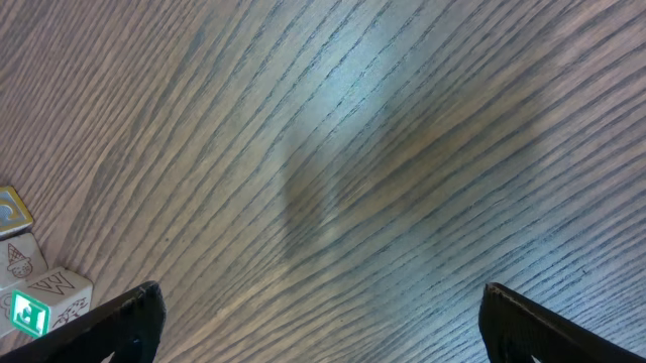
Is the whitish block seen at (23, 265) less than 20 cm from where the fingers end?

no

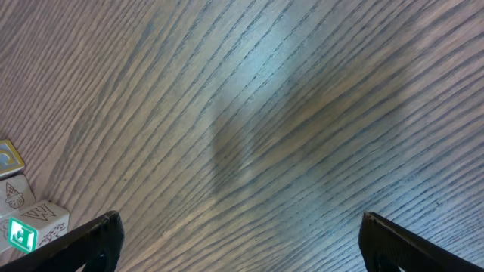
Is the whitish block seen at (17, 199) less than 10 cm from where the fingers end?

no

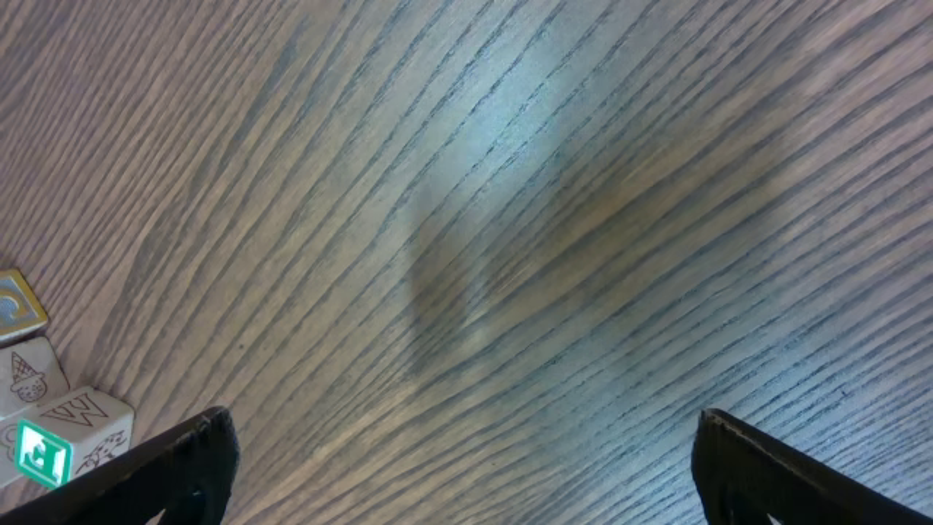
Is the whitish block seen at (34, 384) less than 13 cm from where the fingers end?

no

